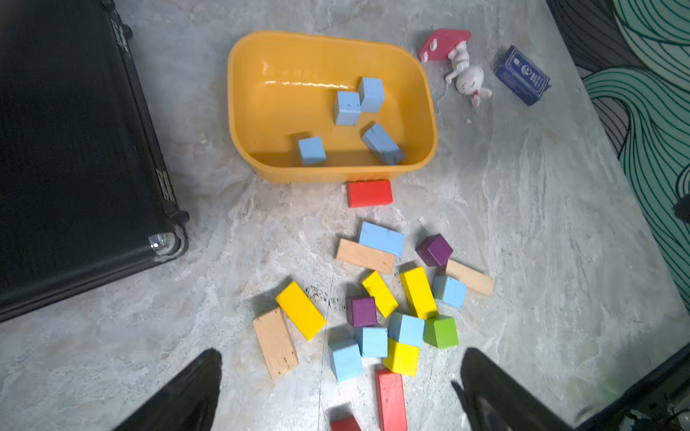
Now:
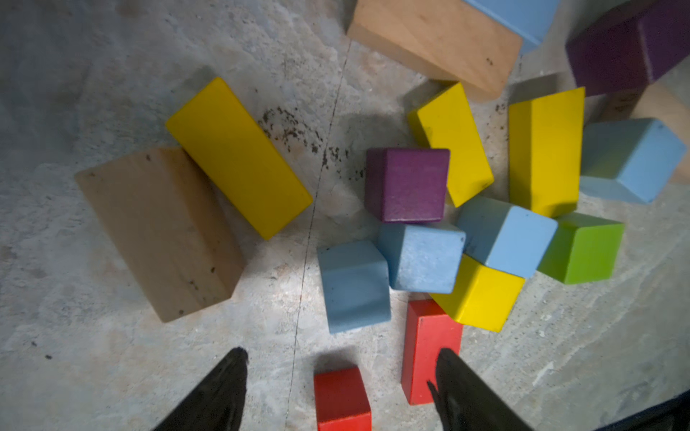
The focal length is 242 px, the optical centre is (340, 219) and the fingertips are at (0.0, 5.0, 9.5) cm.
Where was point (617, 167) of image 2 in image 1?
[441, 295]
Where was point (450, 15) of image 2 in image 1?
[367, 252]
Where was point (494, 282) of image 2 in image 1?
[405, 350]
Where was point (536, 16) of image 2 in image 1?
[397, 247]
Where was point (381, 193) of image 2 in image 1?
[352, 315]
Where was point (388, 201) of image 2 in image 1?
[354, 318]
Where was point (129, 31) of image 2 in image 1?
[262, 267]
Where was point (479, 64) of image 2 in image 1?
[381, 264]
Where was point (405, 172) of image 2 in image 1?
[359, 307]
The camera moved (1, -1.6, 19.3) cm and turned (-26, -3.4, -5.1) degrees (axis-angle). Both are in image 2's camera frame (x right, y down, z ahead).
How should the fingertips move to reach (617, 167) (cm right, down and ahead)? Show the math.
Match in image 1: (441, 295)
Lens distortion: small
With the camera's turn undone = (441, 295) rotated by (26, 3.4, 5.1) degrees = (451, 192)
Parallax in x = 451 - 617 = -166 px
Pixels from centre = 451 - 340 = 111 px
Depth = (focal length × move right - pixels from centre × move ahead) / parallax = (242 × 1 - 111 × 19.3) / (-166) = (242 - 2142.3) / (-166) = -1900.3 / (-166) = 11.4 cm
Right of the camera ≈ 13.1 cm
Down from the camera ≈ -2.3 cm
From the fingertips = (right, down, depth) - fingertips = (13.1, -2.3, 11.4) - (0.0, 5.0, 9.5) = (13.1, -7.3, 1.9) cm
Between the fingers? no
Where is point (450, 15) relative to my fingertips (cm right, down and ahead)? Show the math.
Match in image 1: (367, 252)
Lens distortion: small, but non-square pixels can throw off triangulation
Depth by eye ≈ 10.0 cm
Right of the camera ≈ 4.5 cm
Down from the camera ≈ -7.9 cm
From the fingertips = (right, down, depth) - fingertips = (4.5, -7.9, 10.0) - (0.0, 5.0, 9.5) = (4.5, -12.9, 0.5) cm
Between the fingers? no
